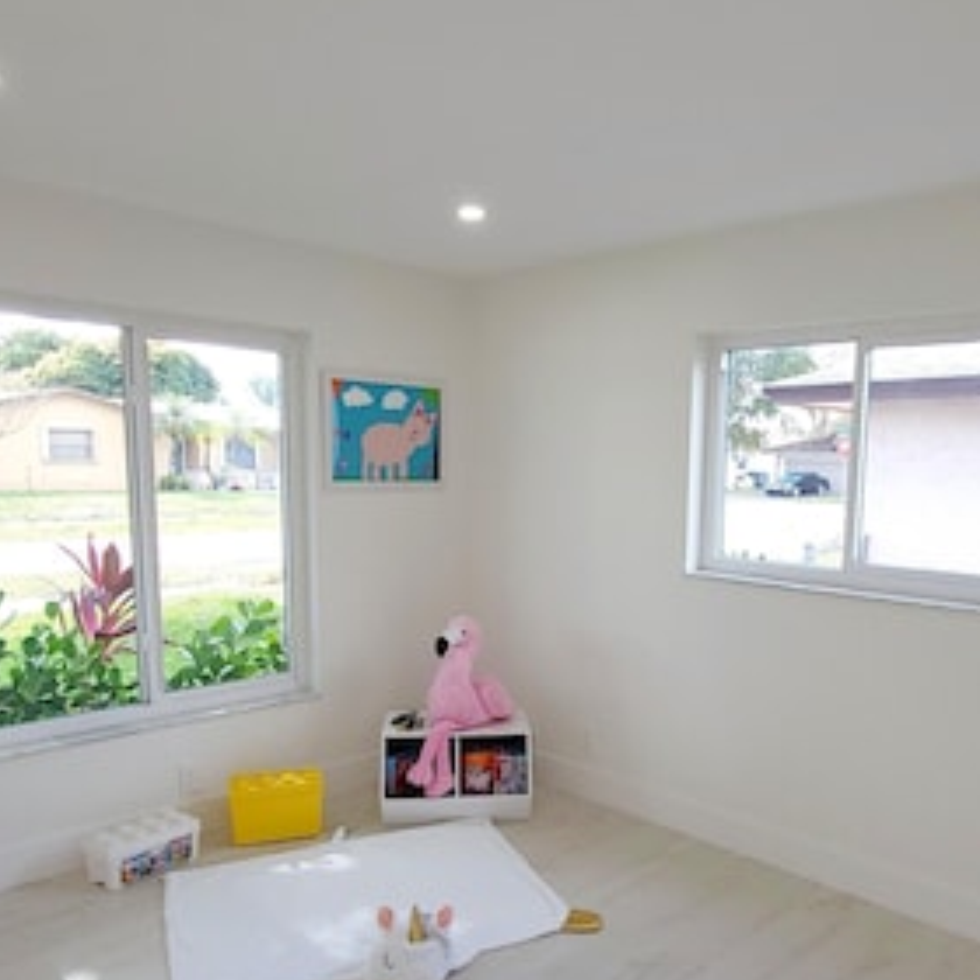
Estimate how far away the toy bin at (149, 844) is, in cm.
308.2
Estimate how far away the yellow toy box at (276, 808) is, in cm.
342.6
